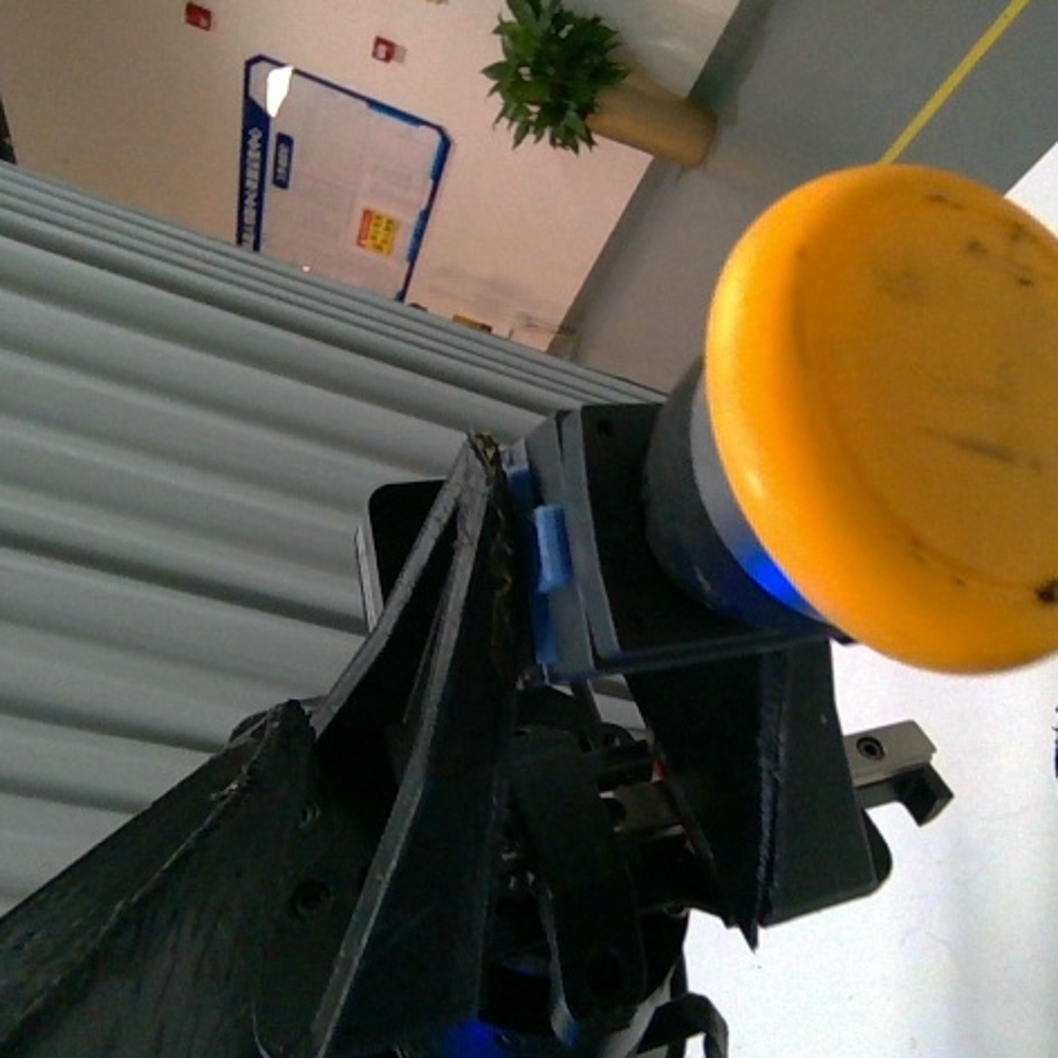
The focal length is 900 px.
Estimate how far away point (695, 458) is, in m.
0.08
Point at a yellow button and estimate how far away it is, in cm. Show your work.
Location: (929, 402)
Opposite edges: (813, 182), (1048, 653)
Size in the image = √((1048 - 813)² + (653 - 182)²) = 526 px
True size ≈ 3.6 cm
Distance from the camera = focal length × true size / size in the image = 900 × 3.6 / 526 = 6.2 cm
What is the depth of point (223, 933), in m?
0.08
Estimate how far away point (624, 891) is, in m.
0.15
